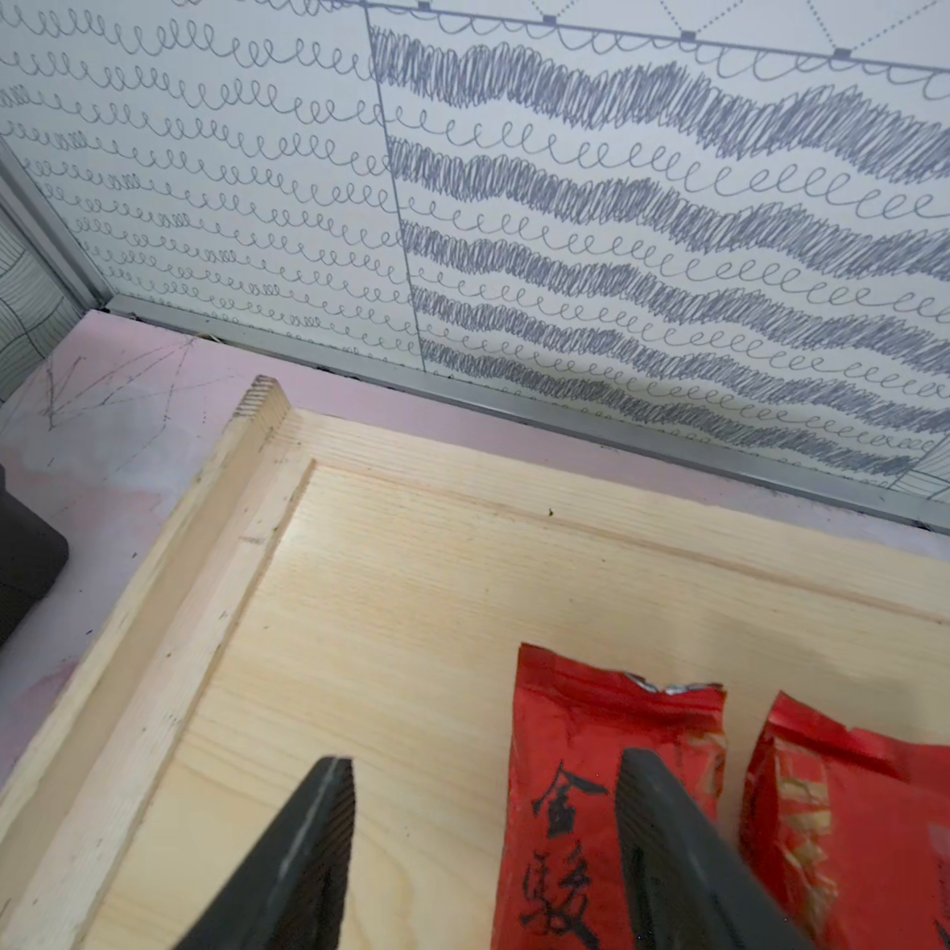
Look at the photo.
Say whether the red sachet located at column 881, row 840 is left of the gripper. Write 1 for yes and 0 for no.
0
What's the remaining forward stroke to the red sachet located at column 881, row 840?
1.0 cm
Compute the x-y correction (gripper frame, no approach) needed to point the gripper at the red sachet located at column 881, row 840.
8.7 cm right and 3.2 cm down
